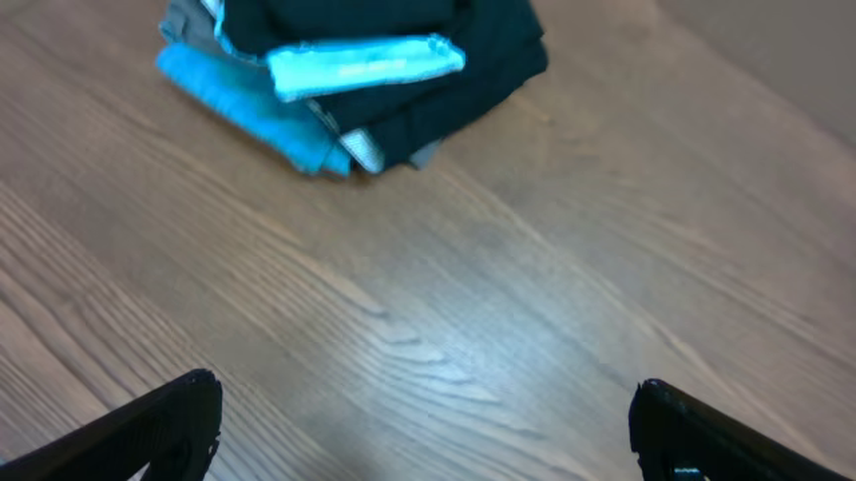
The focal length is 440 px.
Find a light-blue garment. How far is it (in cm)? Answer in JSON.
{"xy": [230, 86], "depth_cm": 38.3}
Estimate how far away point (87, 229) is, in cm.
37.4
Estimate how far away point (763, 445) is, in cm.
6.4
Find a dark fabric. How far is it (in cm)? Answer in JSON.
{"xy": [265, 24], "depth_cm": 32.2}
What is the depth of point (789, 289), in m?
0.481
